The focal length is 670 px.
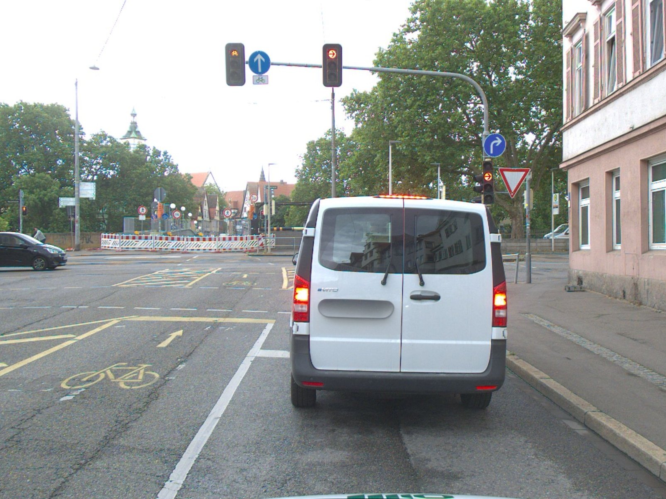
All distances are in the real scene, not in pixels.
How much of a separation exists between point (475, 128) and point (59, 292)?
111 feet

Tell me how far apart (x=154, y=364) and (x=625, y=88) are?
1152 centimetres

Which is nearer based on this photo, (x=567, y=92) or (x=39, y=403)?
(x=39, y=403)

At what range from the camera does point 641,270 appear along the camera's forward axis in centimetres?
1388

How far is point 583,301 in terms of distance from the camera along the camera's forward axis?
14.6 metres

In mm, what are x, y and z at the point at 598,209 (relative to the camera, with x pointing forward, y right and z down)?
(16545, 6653, -962)

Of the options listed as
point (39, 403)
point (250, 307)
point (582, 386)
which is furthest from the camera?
point (250, 307)

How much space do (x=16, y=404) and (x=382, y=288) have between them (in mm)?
3544

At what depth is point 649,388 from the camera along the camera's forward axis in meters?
6.77

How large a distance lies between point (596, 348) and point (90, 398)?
653 centimetres

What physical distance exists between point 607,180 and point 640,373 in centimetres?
952

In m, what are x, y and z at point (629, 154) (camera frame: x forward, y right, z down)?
(14.46, 6.53, -2.00)

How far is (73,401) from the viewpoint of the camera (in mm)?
6360

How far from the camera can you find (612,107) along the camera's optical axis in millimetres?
15376

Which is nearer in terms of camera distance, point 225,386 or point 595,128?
point 225,386

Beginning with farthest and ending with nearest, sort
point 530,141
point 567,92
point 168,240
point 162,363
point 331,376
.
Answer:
point 530,141
point 168,240
point 567,92
point 162,363
point 331,376

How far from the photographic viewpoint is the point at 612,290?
51.3ft

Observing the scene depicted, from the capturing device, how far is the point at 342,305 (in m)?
5.41

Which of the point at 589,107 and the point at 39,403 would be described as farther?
the point at 589,107

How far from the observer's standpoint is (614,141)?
49.6 feet

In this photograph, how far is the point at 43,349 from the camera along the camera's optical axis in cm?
906

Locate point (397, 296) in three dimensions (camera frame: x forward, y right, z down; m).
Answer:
(5.42, 0.52, 0.36)

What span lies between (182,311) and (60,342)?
142 inches
